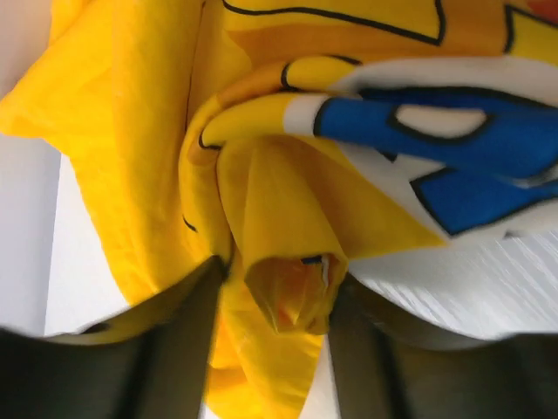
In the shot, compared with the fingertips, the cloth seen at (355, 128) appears higher.
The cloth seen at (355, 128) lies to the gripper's right.
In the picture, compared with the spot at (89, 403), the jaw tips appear higher.
